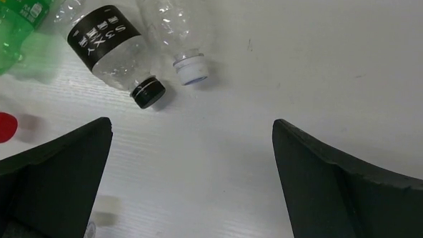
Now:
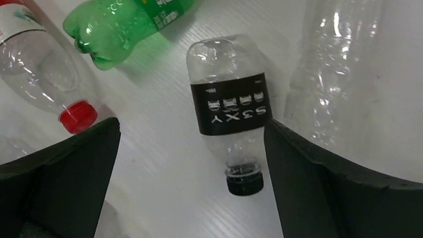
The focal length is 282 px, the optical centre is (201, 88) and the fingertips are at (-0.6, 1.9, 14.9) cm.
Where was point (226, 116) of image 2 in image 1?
[95, 44]
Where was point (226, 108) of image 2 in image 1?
[91, 38]
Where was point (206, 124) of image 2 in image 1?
[88, 59]
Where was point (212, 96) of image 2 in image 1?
[79, 36]
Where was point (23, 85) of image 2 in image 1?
out of view
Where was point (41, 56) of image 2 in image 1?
out of view
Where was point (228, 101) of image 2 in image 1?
[90, 33]
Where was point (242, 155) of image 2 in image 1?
[134, 73]
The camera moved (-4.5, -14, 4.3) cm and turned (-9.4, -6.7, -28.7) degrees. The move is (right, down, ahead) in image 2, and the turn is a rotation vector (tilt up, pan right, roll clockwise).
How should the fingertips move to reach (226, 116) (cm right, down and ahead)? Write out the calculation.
In image 1: (95, 44)
Lens distortion: small
Without the rotation = (95, 44) rotated by (9.4, 6.7, 28.7) degrees = (171, -40)
Parallax in y = -40 - 116 = -156 px
Pixels from centre = -40 - 88 = -128 px
Depth = (focal length · move down - pixels from centre · move ahead) / parallax = (282 · (-14) - (-128) · 4.3) / (-156) = (-3948 - (-550.4)) / (-156) = -3397.6 / (-156) = 21.8 cm
Right of the camera = (x - centre x) · depth / focal length = (226 - 201) · 21.8 / 282 = 1.9 cm
Down from the camera = (y - centre y) · depth / focal length = (116 - 88) · 21.8 / 282 = 2.2 cm
From the fingertips = (right, down, depth) - fingertips = (1.9, 2.2, 21.8) - (-0.6, 1.9, 14.9) = (2.5, 0.3, 6.9) cm
If I closed now, would that point be between the fingertips? no
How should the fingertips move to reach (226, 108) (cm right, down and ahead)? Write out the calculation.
In image 1: (91, 38)
Lens distortion: small
Without the rotation = (91, 38) rotated by (9.4, 6.7, 28.7) degrees = (171, -48)
Parallax in y = -48 - 108 = -156 px
Pixels from centre = -48 - 88 = -136 px
Depth = (focal length · move down - pixels from centre · move ahead) / parallax = (282 · (-14) - (-136) · 4.3) / (-156) = (-3948 - (-584.8)) / (-156) = -3363.2 / (-156) = 21.6 cm
Right of the camera = (x - centre x) · depth / focal length = (226 - 201) · 21.6 / 282 = 1.9 cm
Down from the camera = (y - centre y) · depth / focal length = (108 - 88) · 21.6 / 282 = 1.5 cm
From the fingertips = (right, down, depth) - fingertips = (1.9, 1.5, 21.6) - (-0.6, 1.9, 14.9) = (2.5, -0.4, 6.7) cm
If I closed now, would that point be between the fingertips? no
